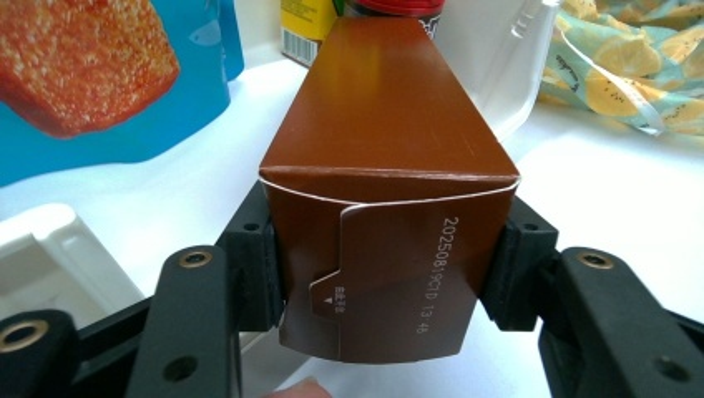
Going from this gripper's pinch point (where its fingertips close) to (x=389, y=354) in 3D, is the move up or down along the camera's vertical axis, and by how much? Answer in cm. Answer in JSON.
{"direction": "down", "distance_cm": 4.0}

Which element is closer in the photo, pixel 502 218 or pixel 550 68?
pixel 502 218

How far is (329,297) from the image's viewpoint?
0.086 meters

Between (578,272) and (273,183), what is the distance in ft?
0.200

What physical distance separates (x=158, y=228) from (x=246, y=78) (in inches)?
5.47

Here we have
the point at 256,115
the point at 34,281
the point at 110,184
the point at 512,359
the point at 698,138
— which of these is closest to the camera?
the point at 34,281

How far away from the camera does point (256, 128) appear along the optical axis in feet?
0.719

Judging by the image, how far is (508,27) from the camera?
0.229 meters

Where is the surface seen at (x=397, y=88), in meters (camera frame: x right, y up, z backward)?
(0.014, 0.033, -0.109)

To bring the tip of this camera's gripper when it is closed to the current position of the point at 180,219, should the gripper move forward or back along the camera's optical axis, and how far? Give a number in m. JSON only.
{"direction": "forward", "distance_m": 0.053}

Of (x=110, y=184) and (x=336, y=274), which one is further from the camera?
(x=110, y=184)

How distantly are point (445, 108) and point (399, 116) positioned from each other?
15 millimetres

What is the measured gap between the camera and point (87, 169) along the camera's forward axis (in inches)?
7.04

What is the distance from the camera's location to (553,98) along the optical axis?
0.265 m

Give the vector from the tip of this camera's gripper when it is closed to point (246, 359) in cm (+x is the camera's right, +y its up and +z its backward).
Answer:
(-4.7, -5.4, -1.4)

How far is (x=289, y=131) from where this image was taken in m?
0.085

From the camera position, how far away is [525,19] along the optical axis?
0.699 feet

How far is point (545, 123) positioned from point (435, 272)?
0.226m

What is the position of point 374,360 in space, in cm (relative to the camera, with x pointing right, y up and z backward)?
(0.6, -4.4, -9.8)

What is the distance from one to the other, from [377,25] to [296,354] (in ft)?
0.579

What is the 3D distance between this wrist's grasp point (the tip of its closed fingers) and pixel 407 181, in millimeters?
41

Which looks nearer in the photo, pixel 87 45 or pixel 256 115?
pixel 87 45

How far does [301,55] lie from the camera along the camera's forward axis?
0.274 m

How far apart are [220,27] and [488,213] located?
7.43 inches

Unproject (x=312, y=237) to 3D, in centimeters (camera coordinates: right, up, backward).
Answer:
(-0.9, -0.8, -7.9)

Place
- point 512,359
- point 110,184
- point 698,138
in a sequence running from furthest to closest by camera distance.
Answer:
point 698,138, point 110,184, point 512,359

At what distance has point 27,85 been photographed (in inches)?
5.61
